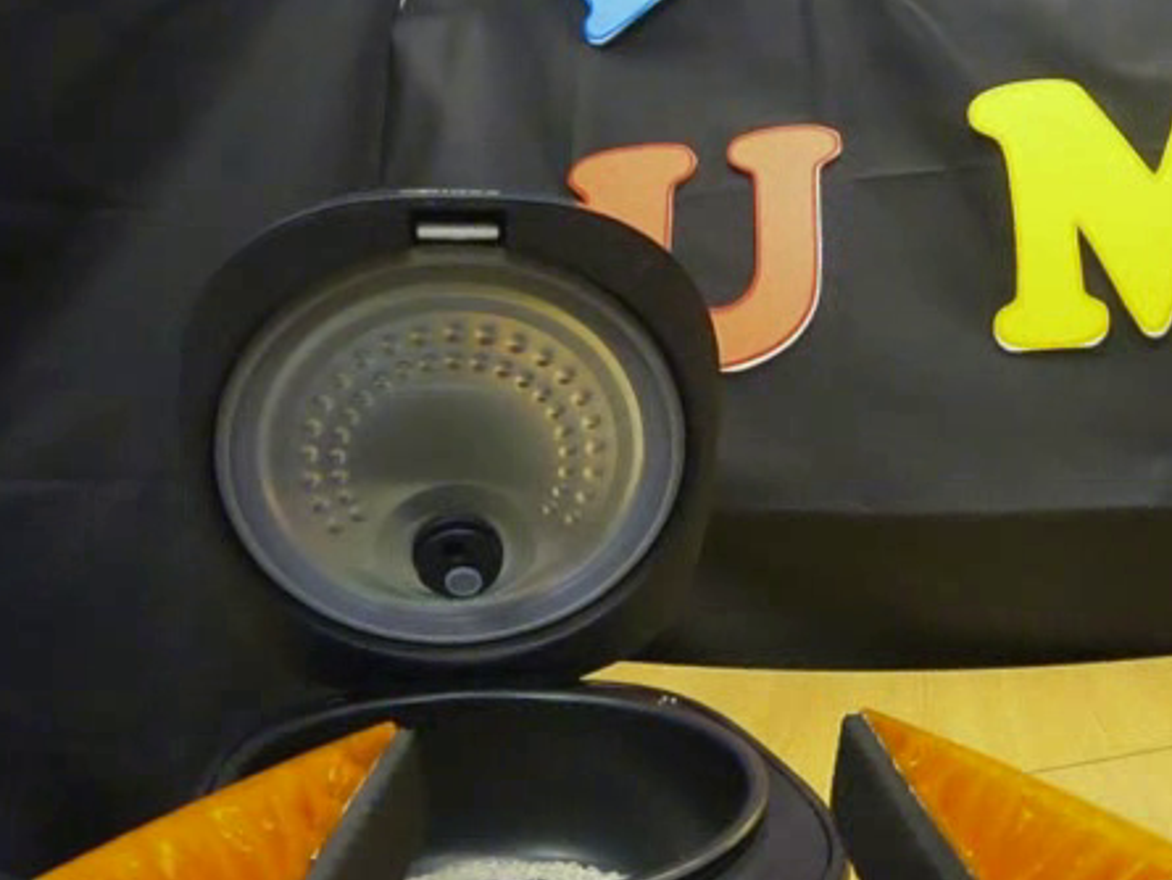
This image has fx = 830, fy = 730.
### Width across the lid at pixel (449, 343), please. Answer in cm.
20.2 centimetres

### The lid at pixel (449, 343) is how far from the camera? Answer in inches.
12.0 inches

